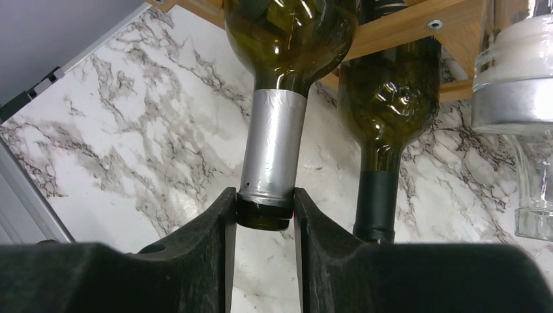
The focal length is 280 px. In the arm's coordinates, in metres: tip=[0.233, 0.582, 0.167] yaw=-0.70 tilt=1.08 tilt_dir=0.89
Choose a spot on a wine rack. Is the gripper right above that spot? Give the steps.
Wine rack: at (407, 25)
Where the gripper would land: (268, 194)
Gap right in the picture ≈ 0.079 m
Gap up in the picture ≈ 0.090 m
Picture right, in the arm's axes = (cos(yaw), sin(yaw)) = (cos(-0.70), sin(-0.70)) = (0.765, -0.644)
Picture up, in the arm's axes = (-sin(yaw), cos(yaw)) = (0.644, 0.765)
Move = gap right * picture right + gap up * picture up = 0.079 * (0.765, -0.644) + 0.090 * (0.644, 0.765) = (0.118, 0.018) m
Goal = tip + move = (0.233, 0.582) + (0.118, 0.018) = (0.351, 0.600) m
Distance to move = sqrt(0.118^2 + 0.018^2) = 0.119 m
Lined up (within 0.02 m)? 0.119 >= 0.02, so no
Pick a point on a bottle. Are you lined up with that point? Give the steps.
Bottle: at (291, 35)
Where the gripper would land: (268, 194)
Gap right in the picture ≈ 0.015 m
Gap up in the picture ≈ 0.073 m
Picture right, in the arm's axes = (cos(yaw), sin(yaw)) = (cos(-0.70), sin(-0.70)) = (0.765, -0.644)
Picture up, in the arm's axes = (-sin(yaw), cos(yaw)) = (0.644, 0.765)
Move = gap right * picture right + gap up * picture up = 0.015 * (0.765, -0.644) + 0.073 * (0.644, 0.765) = (0.058, 0.046) m
Goal = tip + move = (0.233, 0.582) + (0.058, 0.046) = (0.291, 0.628) m
Distance to move = sqrt(0.058^2 + 0.046^2) = 0.074 m
Lined up (within 0.02 m)? 0.074 >= 0.02, so no
